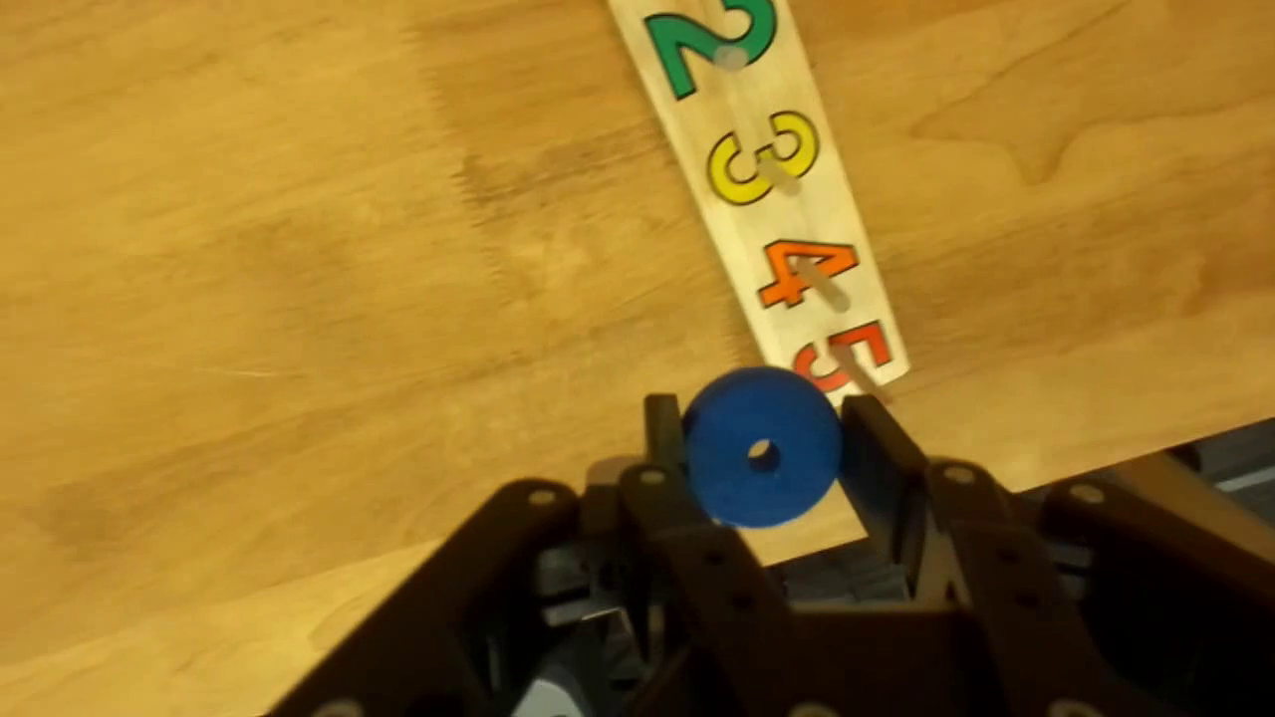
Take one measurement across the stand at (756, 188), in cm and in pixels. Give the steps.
Physical size ≈ 5.5 cm
Edges: (699, 213), (839, 153)
Size in pixels = √((839 − 699)² + (213 − 153)²) = 152 px
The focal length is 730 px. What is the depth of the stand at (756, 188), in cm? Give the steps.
Distance = focal length × physical size / size in pixels = 730 × 5.5 / 152 = 26.4 cm
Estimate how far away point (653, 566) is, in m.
0.10
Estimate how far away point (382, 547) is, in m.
0.32
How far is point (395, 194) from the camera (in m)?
0.26
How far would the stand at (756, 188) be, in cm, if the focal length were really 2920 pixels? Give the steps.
Distance = focal length × physical size / size in pixels = 2920 × 5.5 / 152 = 105.7 cm
